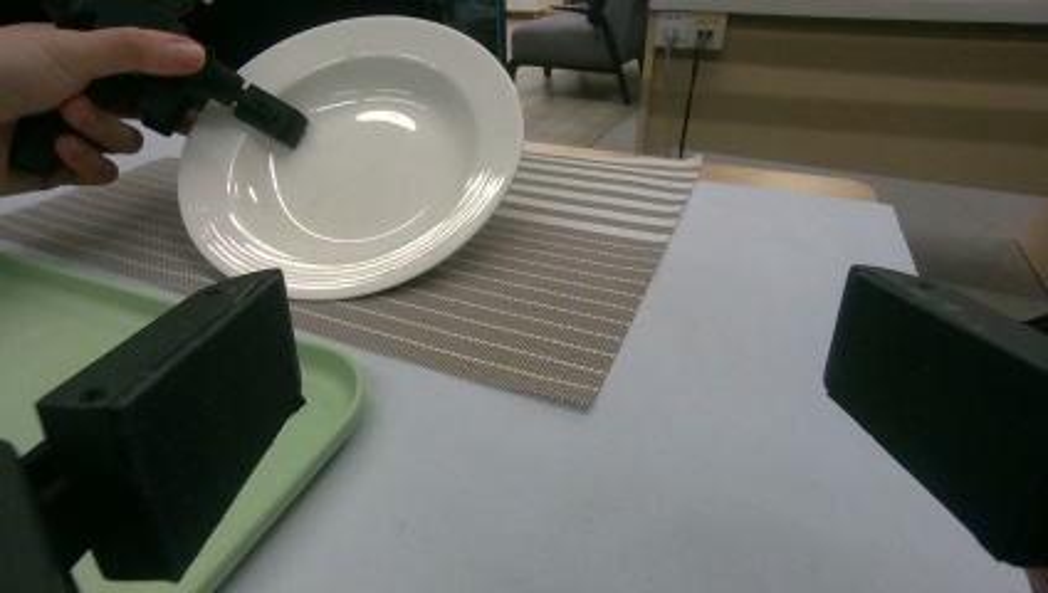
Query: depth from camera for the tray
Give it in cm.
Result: 26.9 cm
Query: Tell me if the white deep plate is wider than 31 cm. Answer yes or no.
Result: no
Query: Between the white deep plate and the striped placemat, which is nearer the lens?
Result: the striped placemat
